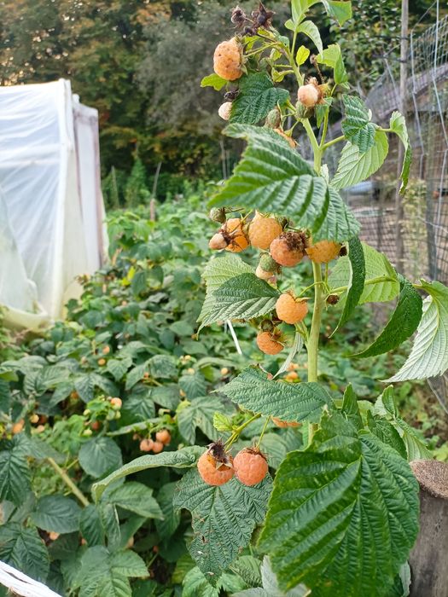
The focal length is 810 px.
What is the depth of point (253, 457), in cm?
43.9
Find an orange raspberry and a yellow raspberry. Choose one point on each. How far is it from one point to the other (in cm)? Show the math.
Orange raspberry: at (216, 465), depth ~ 44.6 cm
Yellow raspberry: at (228, 60), depth ~ 42.0 cm
Offset across the image ~ 21.7 cm
Depth offset = 44.6 - 42.0 = 2.6 cm
Total distance = sqrt(offset across the image**2 + depth offset**2) = sqrt(21.7**2 + 2.6**2) = 21.9 cm
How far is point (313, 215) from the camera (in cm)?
35.8
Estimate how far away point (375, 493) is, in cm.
37.7
